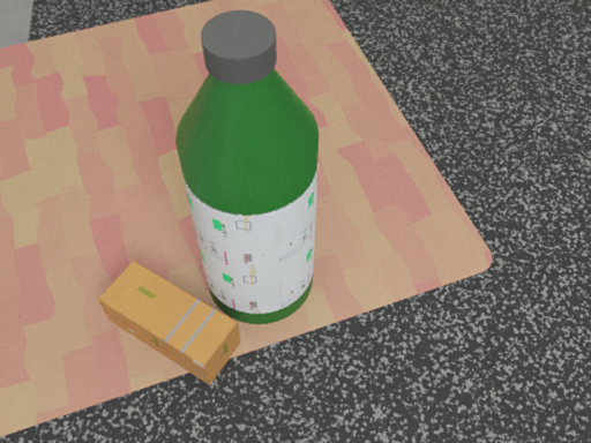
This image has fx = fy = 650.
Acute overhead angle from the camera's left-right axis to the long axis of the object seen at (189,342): 32 deg
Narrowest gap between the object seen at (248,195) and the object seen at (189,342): 10 mm
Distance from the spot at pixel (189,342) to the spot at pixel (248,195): 111 mm
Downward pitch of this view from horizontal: 55 deg
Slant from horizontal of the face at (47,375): 0 deg
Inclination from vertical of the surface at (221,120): 29 deg
